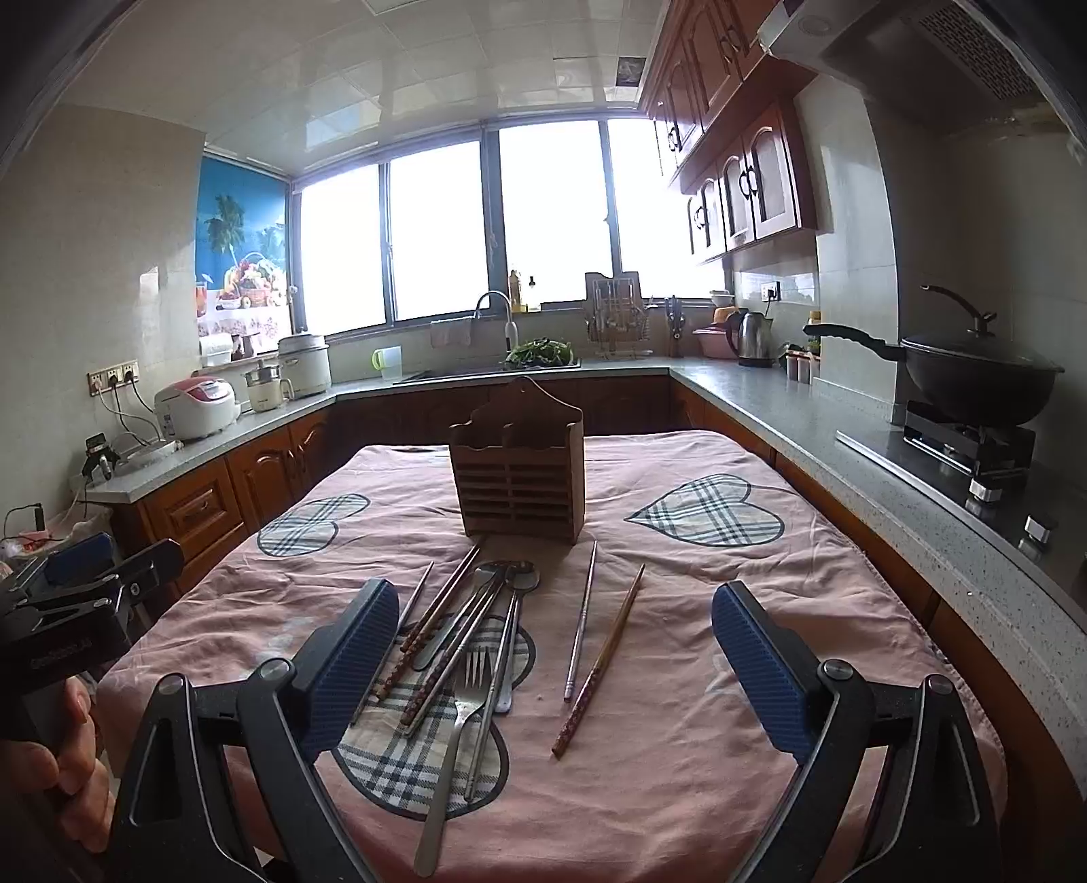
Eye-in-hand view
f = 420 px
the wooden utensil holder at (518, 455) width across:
15.5 cm.
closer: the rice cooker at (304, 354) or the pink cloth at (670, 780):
The pink cloth.
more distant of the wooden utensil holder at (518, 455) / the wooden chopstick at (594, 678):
The wooden utensil holder.
